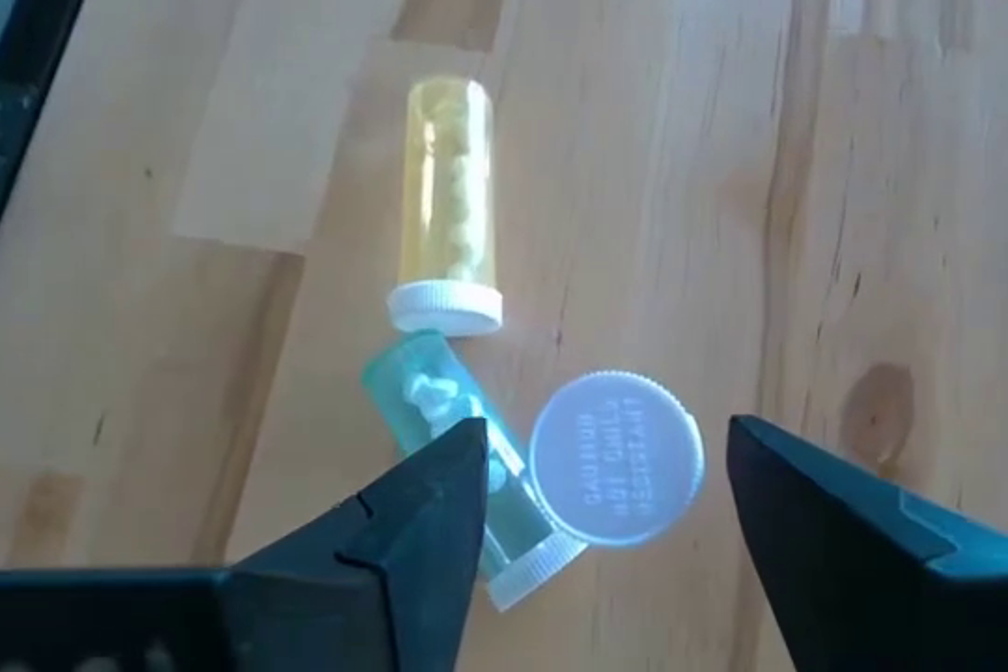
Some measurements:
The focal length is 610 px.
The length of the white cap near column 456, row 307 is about 3 cm.
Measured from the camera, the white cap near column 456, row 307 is 14 cm away.
